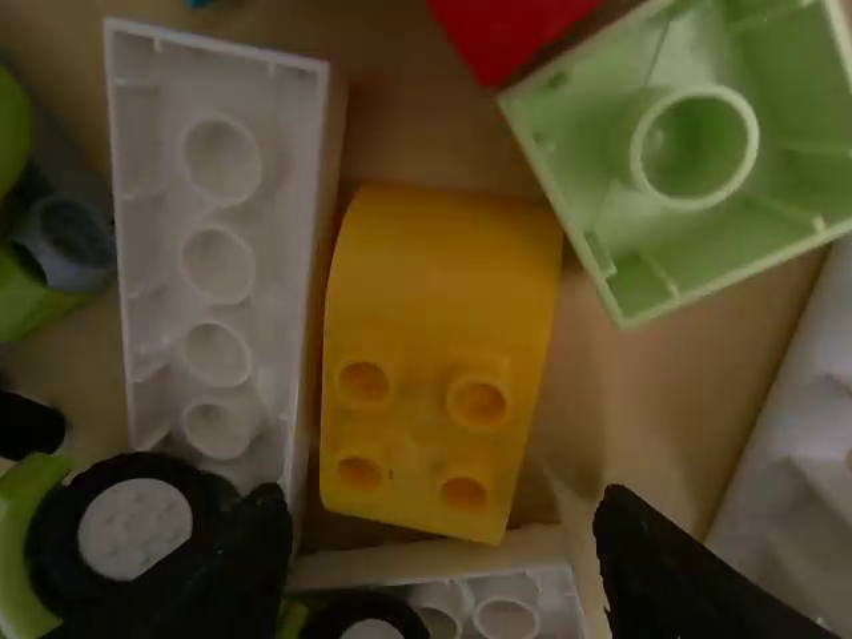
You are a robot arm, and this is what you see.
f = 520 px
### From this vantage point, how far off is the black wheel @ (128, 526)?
approximately 8.4 cm

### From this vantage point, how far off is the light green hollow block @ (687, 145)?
approximately 6.5 cm

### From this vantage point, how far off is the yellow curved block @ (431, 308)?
approximately 7.1 cm

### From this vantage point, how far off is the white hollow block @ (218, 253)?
approximately 8.2 cm

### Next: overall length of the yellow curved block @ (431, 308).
approximately 5.4 cm

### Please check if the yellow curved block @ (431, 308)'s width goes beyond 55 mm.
nope

